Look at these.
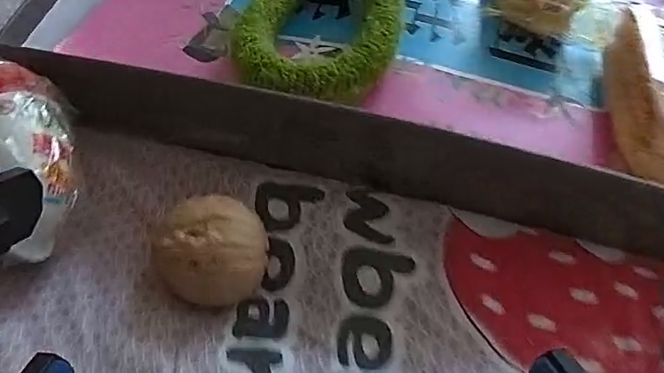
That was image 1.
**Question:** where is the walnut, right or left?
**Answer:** left

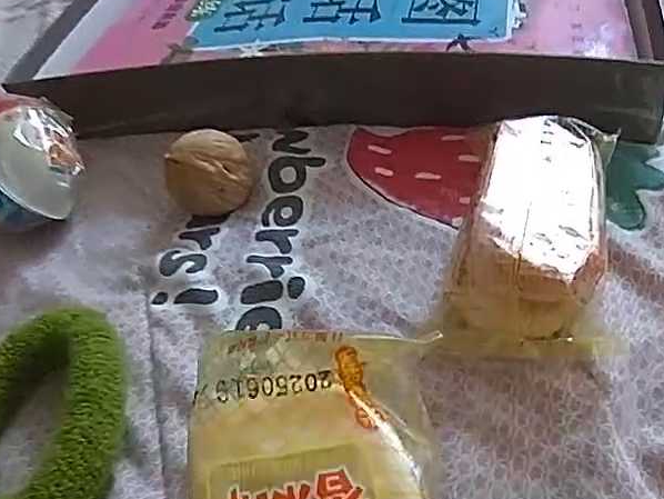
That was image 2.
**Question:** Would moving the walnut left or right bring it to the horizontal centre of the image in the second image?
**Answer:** right

